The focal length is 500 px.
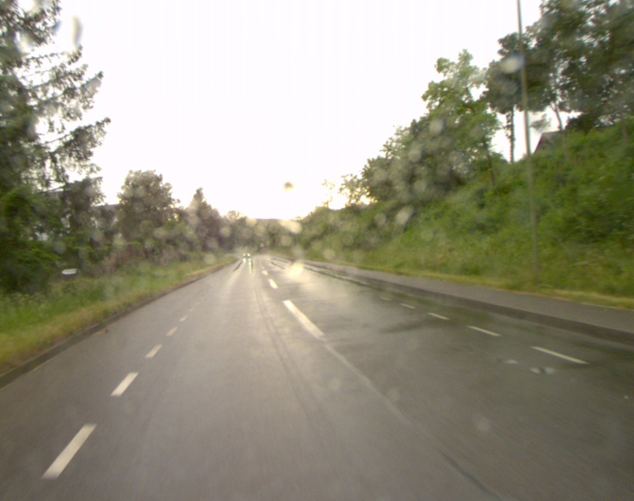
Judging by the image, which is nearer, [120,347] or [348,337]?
[120,347]

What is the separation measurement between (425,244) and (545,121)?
818 cm

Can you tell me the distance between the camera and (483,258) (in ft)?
63.9

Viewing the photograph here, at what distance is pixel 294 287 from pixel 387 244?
1908 cm

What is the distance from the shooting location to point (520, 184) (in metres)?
27.4

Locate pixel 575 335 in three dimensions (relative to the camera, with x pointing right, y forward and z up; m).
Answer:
(4.20, 9.48, -1.45)

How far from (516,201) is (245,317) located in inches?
651

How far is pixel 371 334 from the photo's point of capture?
9571 mm

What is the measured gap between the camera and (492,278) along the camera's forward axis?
18476mm

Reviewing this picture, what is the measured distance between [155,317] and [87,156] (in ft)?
21.5

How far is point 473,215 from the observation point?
24831 millimetres

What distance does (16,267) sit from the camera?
405 inches

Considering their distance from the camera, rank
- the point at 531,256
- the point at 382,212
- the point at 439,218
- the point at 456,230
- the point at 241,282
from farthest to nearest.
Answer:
the point at 382,212 → the point at 439,218 → the point at 456,230 → the point at 241,282 → the point at 531,256

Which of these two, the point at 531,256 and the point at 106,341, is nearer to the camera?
the point at 106,341

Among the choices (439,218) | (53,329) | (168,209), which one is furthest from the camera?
(168,209)

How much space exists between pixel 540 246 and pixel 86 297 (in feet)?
40.2

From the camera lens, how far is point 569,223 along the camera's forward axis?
1684cm

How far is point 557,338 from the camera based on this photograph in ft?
32.5

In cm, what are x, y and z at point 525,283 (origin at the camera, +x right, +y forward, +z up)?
(528, 1463, -89)

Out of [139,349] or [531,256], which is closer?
[139,349]

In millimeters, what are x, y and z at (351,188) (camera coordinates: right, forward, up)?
(3822, 69108, 8327)

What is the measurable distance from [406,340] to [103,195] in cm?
1354

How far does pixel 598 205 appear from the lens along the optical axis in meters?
15.8
